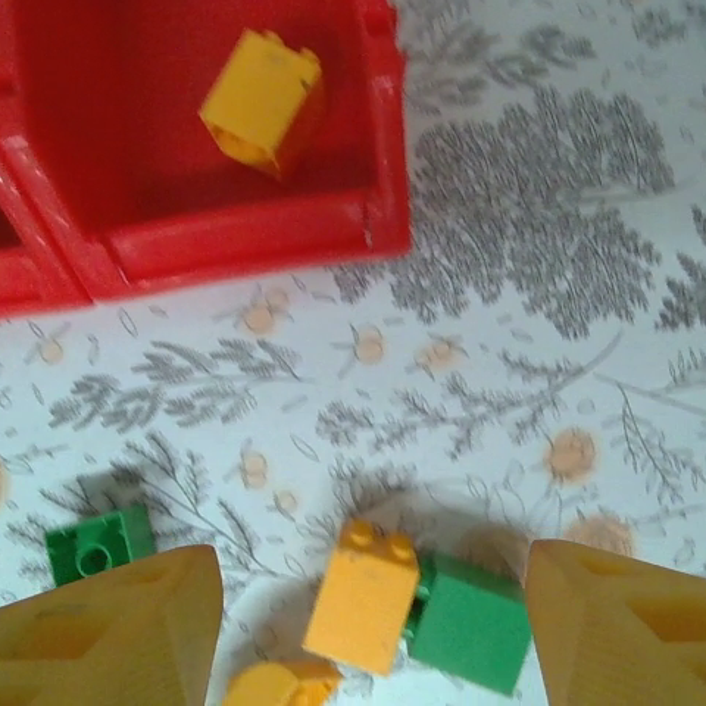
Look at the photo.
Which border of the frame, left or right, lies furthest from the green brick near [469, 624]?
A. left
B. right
A
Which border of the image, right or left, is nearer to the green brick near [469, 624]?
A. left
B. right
B
